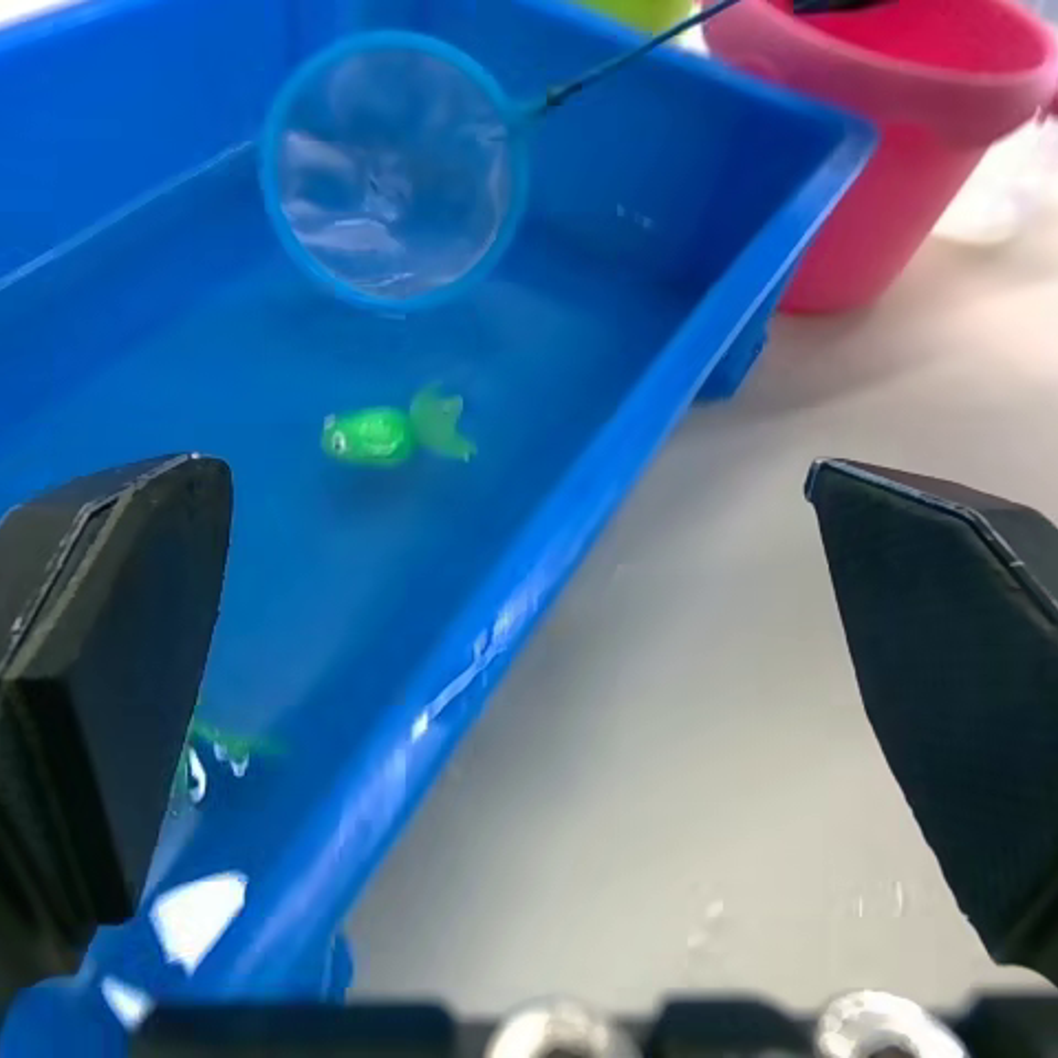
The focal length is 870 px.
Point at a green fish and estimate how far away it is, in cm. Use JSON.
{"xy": [375, 435], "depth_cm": 21.3}
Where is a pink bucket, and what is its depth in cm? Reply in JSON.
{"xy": [929, 98], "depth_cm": 25.2}
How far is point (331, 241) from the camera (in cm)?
23.4
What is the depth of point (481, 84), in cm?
22.3
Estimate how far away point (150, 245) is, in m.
0.251
